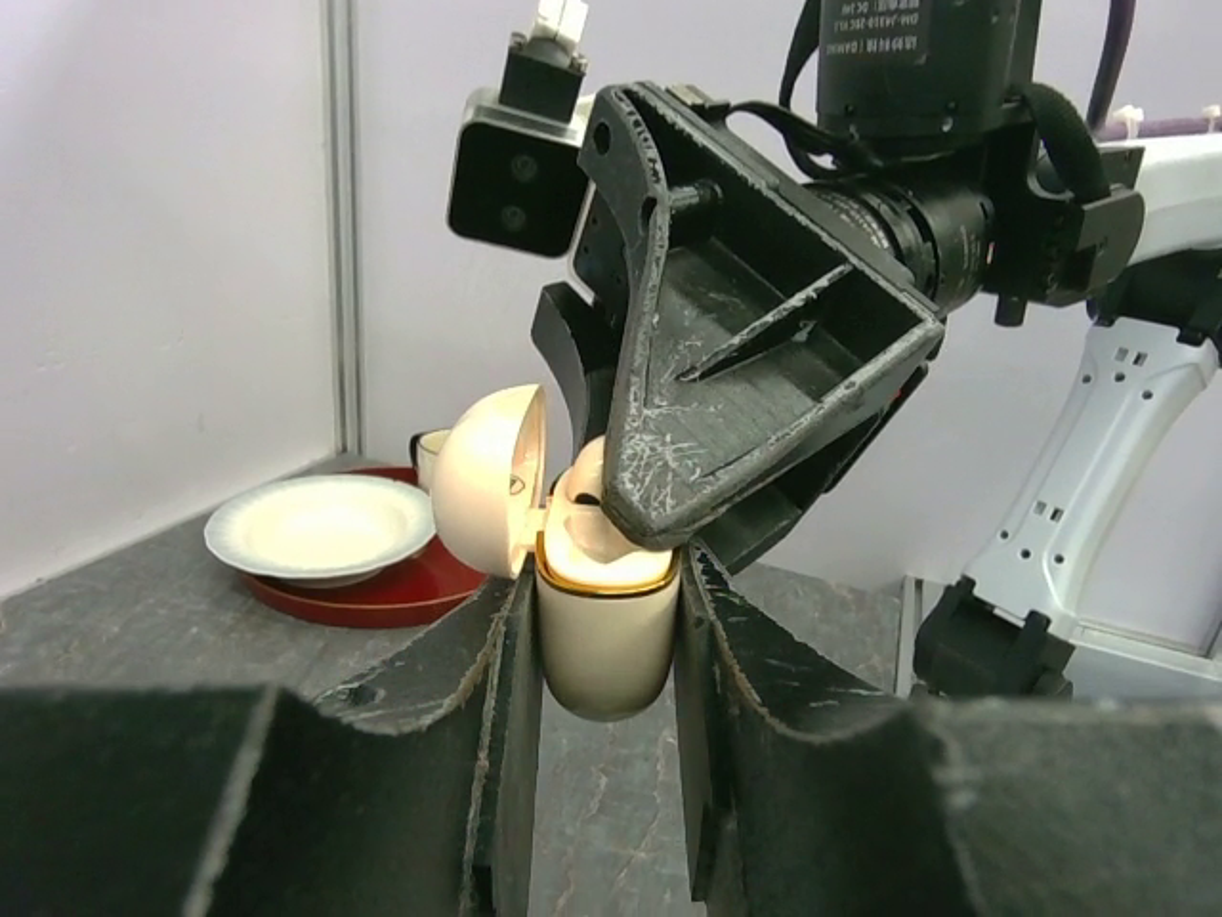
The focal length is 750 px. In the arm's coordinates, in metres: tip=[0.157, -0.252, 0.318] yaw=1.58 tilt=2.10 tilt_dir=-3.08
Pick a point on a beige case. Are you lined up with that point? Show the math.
Beige case: pixel (608, 593)
Going straight down, the gripper lands at: (613, 555)
Error right in the picture ≈ -0.001 m
Error up in the picture ≈ -0.034 m
Picture right, in the arm's axes = (cos(yaw), sin(yaw)) = (cos(1.58), sin(1.58)) = (-0.009, 1.000)
Picture up, in the arm's axes = (-sin(yaw), cos(yaw)) = (-1.000, -0.009)
Move = error right × picture right + error up × picture up = -0.001 × (-0.009, 1.000) + (-0.034) × (-1.000, -0.009) = (0.034, -0.001) m
Goal = tip + move = (0.157, -0.252) + (0.034, -0.001) = (0.191, -0.253) m
Distance to move = √(0.034² + (-0.001)²) = 0.034 m
Lined up (within 0.02 m)? 0.034 ≥ 0.02, so no
